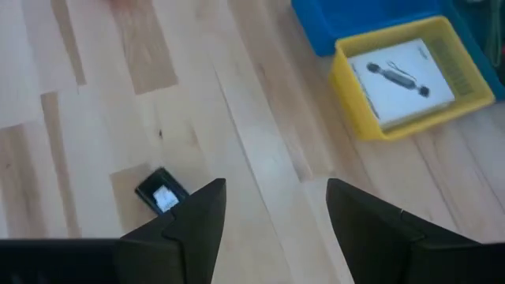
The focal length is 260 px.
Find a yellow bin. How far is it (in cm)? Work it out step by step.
Location: (432, 28)
Edge pixels: (340, 100), (466, 52)
Span in the image = sqrt((466 - 340)**2 + (100 - 52)**2) = 135 px
True span ~ 14.9 cm
Distance from the camera = focal length * true span / span in the image = 260 * 14.9 / 135 = 28.7 cm
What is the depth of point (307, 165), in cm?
28.0
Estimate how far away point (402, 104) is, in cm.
27.7
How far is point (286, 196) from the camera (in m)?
0.267
